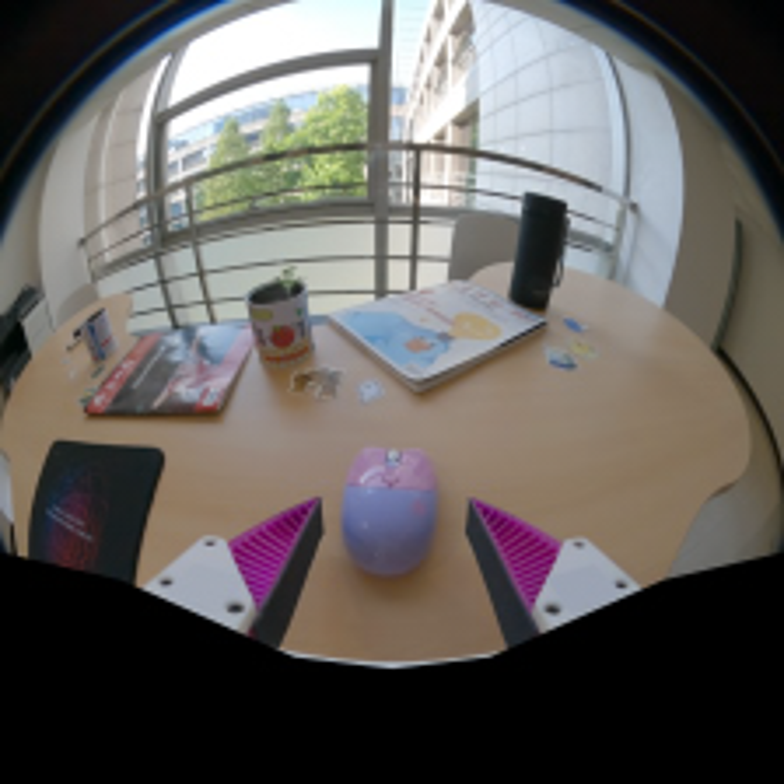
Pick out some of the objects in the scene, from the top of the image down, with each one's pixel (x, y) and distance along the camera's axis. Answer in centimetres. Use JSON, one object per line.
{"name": "grey chair", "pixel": [481, 239], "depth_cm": 109.7}
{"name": "black cylindrical speaker", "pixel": [537, 267], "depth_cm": 45.3}
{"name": "potted plant", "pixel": [278, 309], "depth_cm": 30.4}
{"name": "blue sticker", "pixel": [558, 358], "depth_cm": 37.9}
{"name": "red magazine", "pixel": [190, 369], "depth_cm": 33.7}
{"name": "white sticker", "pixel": [369, 390], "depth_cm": 32.1}
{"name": "purple computer mouse", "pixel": [390, 502], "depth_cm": 17.6}

